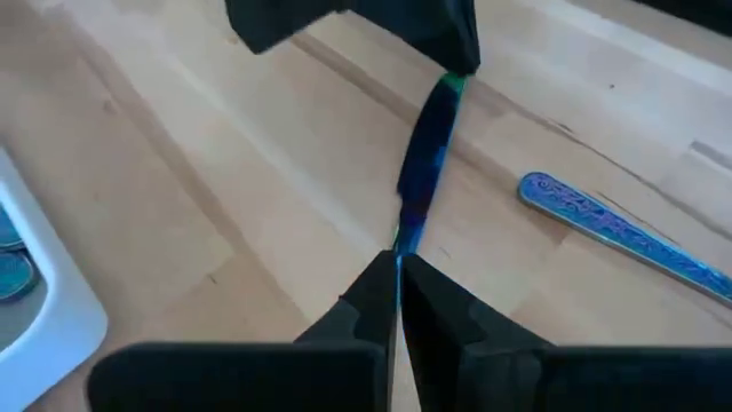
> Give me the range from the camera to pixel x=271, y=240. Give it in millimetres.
Approx. 182 millimetres.
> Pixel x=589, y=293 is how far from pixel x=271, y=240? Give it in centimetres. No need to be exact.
Approx. 15 centimetres.
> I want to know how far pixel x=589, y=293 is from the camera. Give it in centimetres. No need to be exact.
Approx. 16 centimetres.
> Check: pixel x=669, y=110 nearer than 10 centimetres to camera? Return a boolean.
False
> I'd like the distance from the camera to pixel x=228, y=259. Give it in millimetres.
Approx. 178 millimetres.
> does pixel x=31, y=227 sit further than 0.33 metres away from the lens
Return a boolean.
False
